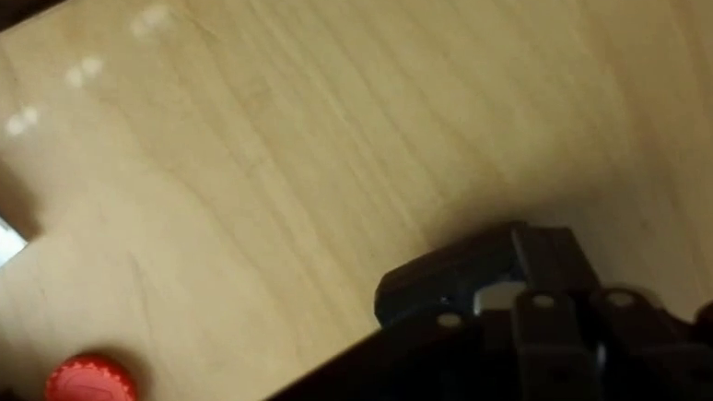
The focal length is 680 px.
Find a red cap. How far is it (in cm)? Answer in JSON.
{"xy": [91, 395], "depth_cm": 24.2}
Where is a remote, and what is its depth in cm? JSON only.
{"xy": [435, 277], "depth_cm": 20.0}
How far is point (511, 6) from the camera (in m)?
0.199
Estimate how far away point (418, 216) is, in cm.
22.1
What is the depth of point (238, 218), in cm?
22.4
